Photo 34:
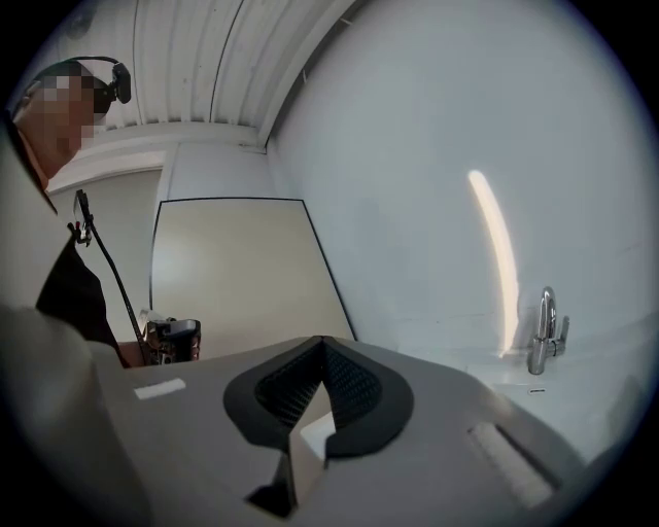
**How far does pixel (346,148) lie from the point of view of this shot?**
70.1 cm.

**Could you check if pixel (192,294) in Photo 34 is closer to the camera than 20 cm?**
No.

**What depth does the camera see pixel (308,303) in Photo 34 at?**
78.4 cm.

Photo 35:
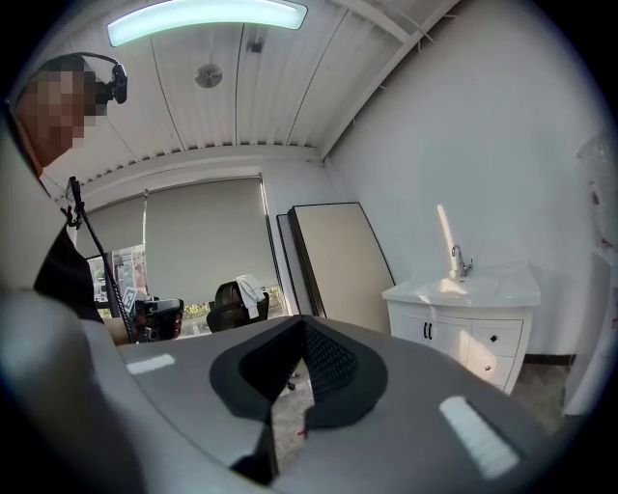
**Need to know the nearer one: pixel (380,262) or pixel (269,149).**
Pixel (380,262).

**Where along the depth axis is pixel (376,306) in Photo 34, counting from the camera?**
70.2 cm.

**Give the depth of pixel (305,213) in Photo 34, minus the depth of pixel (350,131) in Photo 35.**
-63.6 cm.

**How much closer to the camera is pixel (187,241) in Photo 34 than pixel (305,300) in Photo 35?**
98.2 cm.

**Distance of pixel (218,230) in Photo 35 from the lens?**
179.2 cm.

